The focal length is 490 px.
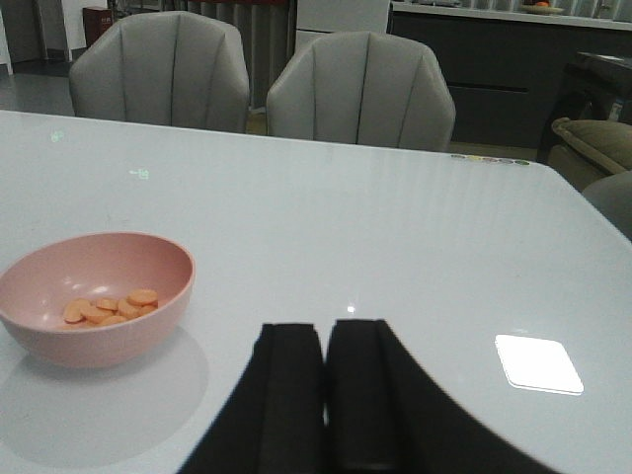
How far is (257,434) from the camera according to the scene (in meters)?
0.074

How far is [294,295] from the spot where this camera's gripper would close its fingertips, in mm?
338

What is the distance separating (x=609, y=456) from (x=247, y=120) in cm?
111.9

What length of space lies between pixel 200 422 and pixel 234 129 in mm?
1049

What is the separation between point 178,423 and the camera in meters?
0.315

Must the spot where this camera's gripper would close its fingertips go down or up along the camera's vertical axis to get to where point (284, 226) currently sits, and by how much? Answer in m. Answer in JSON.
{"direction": "up", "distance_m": 0.031}

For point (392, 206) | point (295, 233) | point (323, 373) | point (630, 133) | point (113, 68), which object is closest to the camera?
point (323, 373)

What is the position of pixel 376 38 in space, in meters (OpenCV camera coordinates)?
(0.170, -0.502, 1.308)

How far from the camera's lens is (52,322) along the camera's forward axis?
1.234ft

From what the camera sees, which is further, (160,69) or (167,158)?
(160,69)

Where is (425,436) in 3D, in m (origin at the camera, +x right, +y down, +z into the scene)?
(0.017, 0.031, 0.073)

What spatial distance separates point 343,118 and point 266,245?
848 millimetres

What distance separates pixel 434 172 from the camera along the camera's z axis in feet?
2.617

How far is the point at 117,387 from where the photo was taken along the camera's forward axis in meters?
0.337

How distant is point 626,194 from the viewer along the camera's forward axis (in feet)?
2.268

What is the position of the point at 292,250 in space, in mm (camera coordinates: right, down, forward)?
(-22, 27, 530)

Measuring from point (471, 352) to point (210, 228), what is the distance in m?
0.312

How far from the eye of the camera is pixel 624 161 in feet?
4.193

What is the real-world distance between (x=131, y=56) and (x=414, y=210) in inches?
40.45

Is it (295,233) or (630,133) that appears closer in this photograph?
(295,233)

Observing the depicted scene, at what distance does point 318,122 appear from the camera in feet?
4.278

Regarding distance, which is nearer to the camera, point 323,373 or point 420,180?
point 323,373

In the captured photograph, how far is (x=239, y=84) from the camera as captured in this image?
1.256m

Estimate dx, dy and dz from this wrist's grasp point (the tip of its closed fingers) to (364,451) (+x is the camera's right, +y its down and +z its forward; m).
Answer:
(0.005, 0.002, -0.043)

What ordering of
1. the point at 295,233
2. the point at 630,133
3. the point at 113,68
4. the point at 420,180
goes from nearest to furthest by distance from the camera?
the point at 295,233 < the point at 420,180 < the point at 113,68 < the point at 630,133

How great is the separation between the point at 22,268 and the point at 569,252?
559 millimetres

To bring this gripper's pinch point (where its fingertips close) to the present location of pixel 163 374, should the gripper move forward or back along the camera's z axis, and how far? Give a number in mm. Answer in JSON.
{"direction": "forward", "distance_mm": 235}
